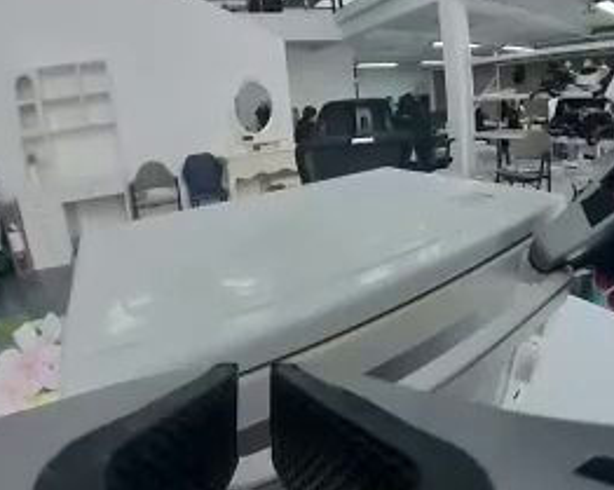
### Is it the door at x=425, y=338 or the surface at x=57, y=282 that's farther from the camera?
surface at x=57, y=282

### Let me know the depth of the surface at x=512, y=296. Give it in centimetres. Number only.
25.6

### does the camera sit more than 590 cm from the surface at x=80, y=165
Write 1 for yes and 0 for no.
0

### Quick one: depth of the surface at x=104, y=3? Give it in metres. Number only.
2.602

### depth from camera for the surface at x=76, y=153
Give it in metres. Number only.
2.909

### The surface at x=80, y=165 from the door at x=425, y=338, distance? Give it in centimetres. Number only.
366.9

